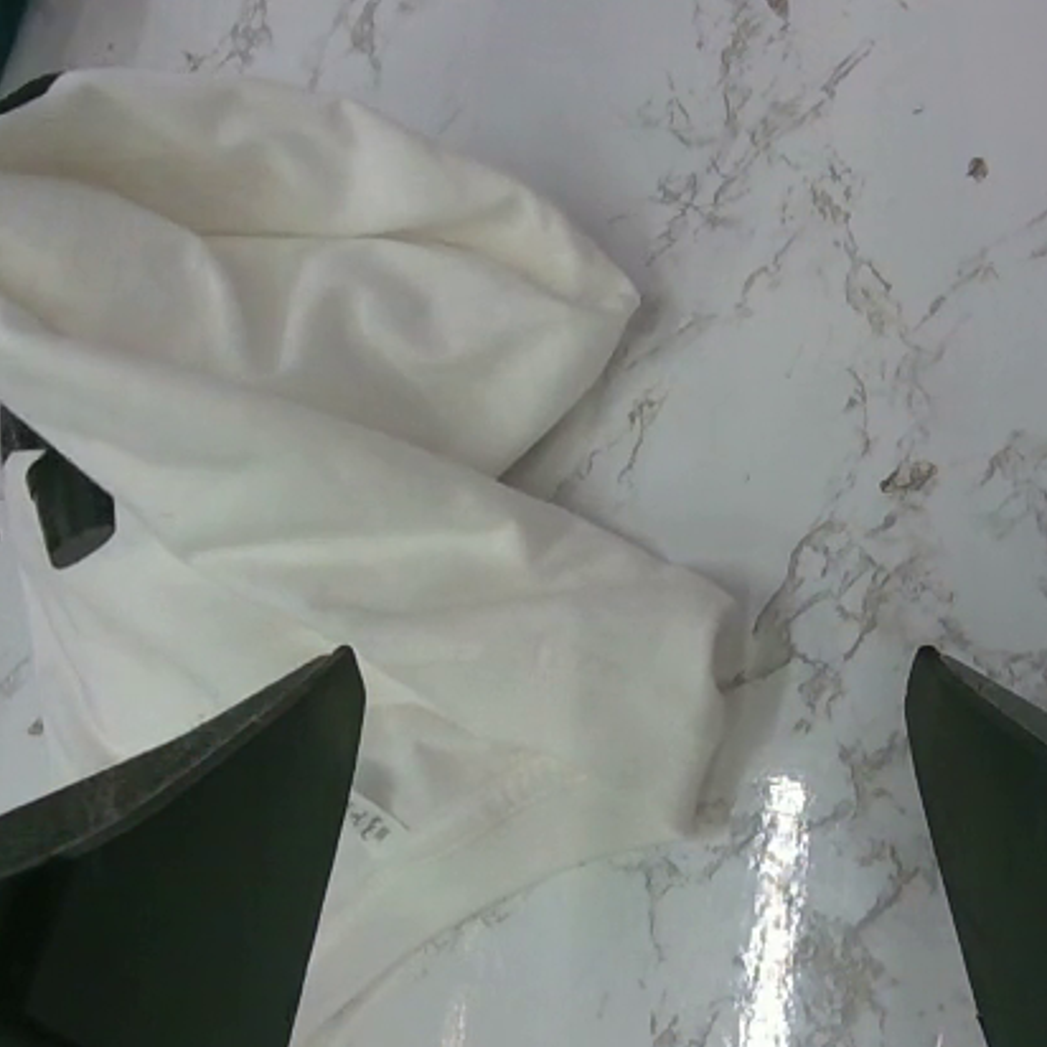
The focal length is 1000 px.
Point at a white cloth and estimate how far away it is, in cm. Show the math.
Position in the image: (288, 324)
Edge pixels: (173, 78), (491, 900)
Apparent size = √((491 - 173)² + (900 - 78)²) = 881 px
Real size ≈ 23.2 cm
Distance from the camera = focal length · real size / apparent size = 1000 · 23.2 / 881 = 26.3 cm
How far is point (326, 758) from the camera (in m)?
0.134
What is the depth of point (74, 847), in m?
0.079
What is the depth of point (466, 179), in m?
0.269
